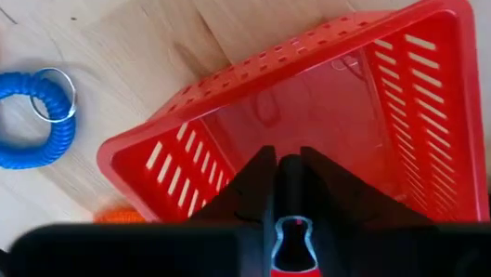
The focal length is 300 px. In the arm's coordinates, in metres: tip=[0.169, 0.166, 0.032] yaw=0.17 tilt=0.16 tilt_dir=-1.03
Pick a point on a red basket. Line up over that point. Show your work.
Red basket: pixel (359, 91)
Where the gripper would land: (292, 159)
Gap right in the picture ~ 0.040 m
Gap up in the picture ~ 0.003 m
Picture right, in the arm's axes = (cos(yaw), sin(yaw)) = (cos(0.17), sin(0.17)) = (0.986, 0.169)
Picture up, in the arm's axes = (-sin(yaw), cos(yaw)) = (-0.169, 0.986)
Move = gap right * picture right + gap up * picture up = 0.040 * (0.986, 0.169) + 0.003 * (-0.169, 0.986) = (0.039, 0.010) m
New position = tip + move = (0.169, 0.166) + (0.039, 0.010) = (0.208, 0.176) m
Distance to move = sqrt(0.039**2 + 0.010**2) = 0.040 m
Already lined up (within 0.02 m)? 0.040 >= 0.02, so no
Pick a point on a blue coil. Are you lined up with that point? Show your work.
Blue coil: pixel (8, 85)
Where the gripper would land: (292, 159)
Gap right in the picture ~ -0.116 m
Gap up in the picture ~ 0.016 m
Picture right, in the arm's axes = (cos(yaw), sin(yaw)) = (cos(0.17), sin(0.17)) = (0.986, 0.169)
Picture up, in the arm's axes = (-sin(yaw), cos(yaw)) = (-0.169, 0.986)
Move = gap right * picture right + gap up * picture up = -0.116 * (0.986, 0.169) + 0.016 * (-0.169, 0.986) = (-0.117, -0.004) m
New position = tip + move = (0.169, 0.166) + (-0.117, -0.004) = (0.052, 0.162) m
Distance to move = sqrt((-0.117)**2 + (-0.004)**2) = 0.117 m
Lined up (within 0.02 m)? 0.117 >= 0.02, so no
